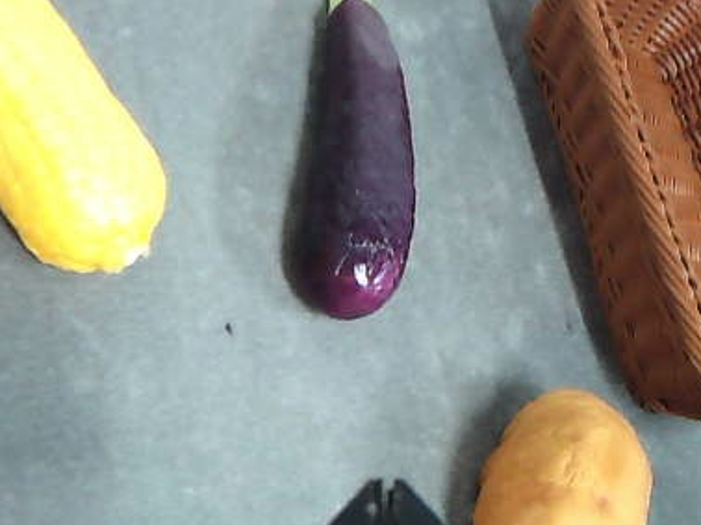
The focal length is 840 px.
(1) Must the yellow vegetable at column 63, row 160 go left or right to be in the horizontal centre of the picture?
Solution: Right
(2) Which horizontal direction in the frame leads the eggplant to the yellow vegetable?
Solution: Left
